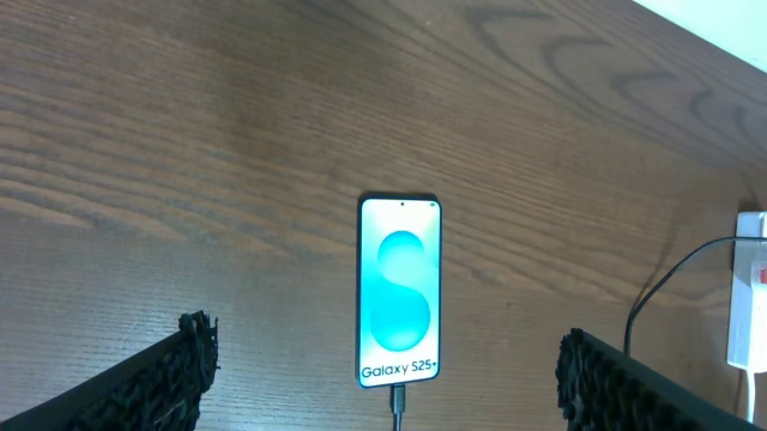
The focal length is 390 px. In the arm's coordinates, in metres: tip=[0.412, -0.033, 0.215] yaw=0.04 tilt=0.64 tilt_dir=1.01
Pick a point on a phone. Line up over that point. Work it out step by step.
Phone: at (398, 217)
Going straight down, the gripper lands at: (274, 273)
Error right in the picture: about 0.100 m
Error up in the picture: about 0.047 m
Picture right, in the arm's axes = (cos(yaw), sin(yaw)) = (cos(0.04), sin(0.04)) = (0.999, 0.040)
Picture up, in the arm's axes = (-sin(yaw), cos(yaw)) = (-0.040, 0.999)
Move = error right * picture right + error up * picture up = 0.100 * (0.999, 0.040) + 0.047 * (-0.040, 0.999) = (0.098, 0.051) m
Goal = tip + move = (0.412, -0.033) + (0.098, 0.051) = (0.510, 0.018) m
Distance to move = sqrt(0.098^2 + 0.051^2) = 0.110 m
Lined up before the move (within 0.02 m)? 0.110 >= 0.02, so no
